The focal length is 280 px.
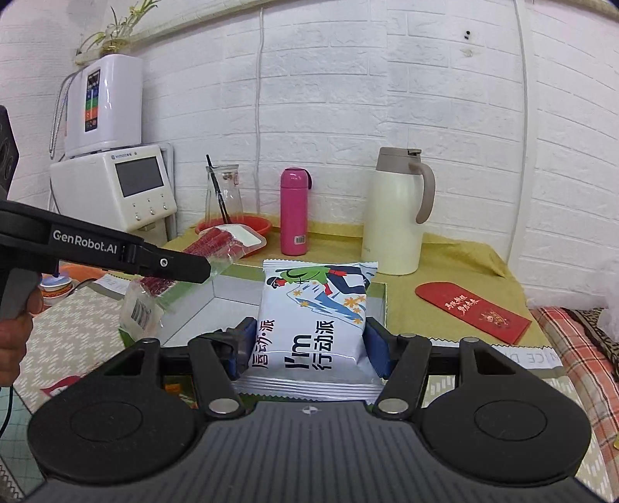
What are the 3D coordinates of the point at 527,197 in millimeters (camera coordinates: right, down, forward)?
(528, -133, 549)

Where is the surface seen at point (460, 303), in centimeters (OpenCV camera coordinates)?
(26.9, 9.3, 46.2)

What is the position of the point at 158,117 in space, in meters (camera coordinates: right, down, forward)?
(-0.490, -0.431, 0.760)

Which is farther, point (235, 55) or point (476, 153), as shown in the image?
point (235, 55)

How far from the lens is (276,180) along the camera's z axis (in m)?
0.731

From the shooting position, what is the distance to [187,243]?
0.722 m

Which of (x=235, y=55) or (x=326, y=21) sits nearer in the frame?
(x=326, y=21)

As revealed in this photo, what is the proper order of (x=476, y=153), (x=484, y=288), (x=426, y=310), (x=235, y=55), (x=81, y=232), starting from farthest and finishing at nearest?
(x=235, y=55) → (x=476, y=153) → (x=484, y=288) → (x=426, y=310) → (x=81, y=232)

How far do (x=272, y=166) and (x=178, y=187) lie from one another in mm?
334

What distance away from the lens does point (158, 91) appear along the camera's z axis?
729mm

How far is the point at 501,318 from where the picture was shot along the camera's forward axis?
406 millimetres

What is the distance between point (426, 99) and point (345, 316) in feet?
2.055

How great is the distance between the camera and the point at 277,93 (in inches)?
25.59

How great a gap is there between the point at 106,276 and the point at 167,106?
21.84 inches

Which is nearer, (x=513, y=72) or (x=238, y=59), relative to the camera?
(x=513, y=72)

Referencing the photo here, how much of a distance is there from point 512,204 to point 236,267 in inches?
25.14

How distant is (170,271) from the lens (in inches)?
5.43

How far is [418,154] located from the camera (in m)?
0.528

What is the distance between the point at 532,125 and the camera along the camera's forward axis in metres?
0.488

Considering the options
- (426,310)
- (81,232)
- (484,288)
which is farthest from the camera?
(484,288)

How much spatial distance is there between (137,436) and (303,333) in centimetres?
9.3

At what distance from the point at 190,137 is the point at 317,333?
81.3 cm

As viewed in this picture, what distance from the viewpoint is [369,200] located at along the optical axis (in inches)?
23.52
